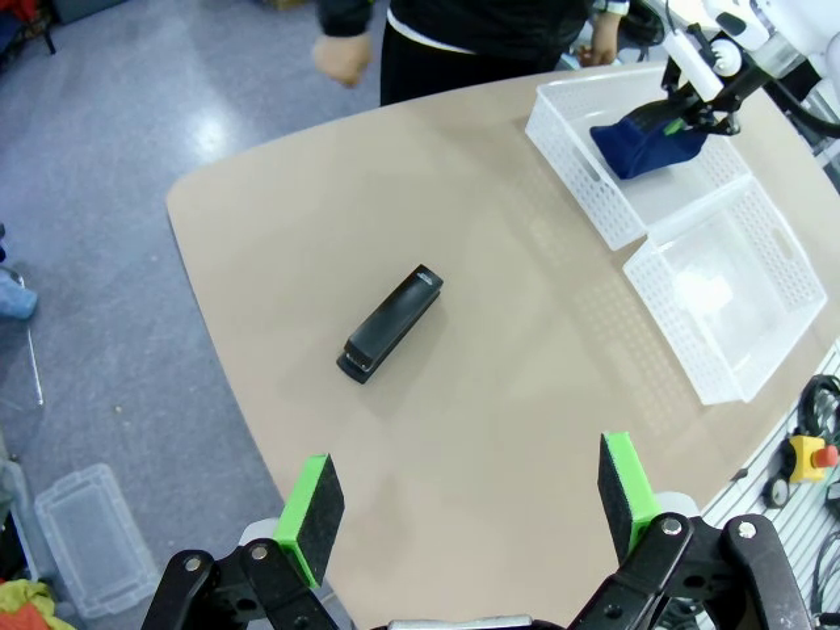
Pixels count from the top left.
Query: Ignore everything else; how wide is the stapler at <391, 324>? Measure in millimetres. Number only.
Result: 33
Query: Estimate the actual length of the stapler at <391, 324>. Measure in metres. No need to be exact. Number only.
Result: 0.12
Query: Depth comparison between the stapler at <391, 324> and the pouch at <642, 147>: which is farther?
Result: pouch
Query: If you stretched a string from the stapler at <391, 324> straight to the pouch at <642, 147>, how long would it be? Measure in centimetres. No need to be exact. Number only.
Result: 37
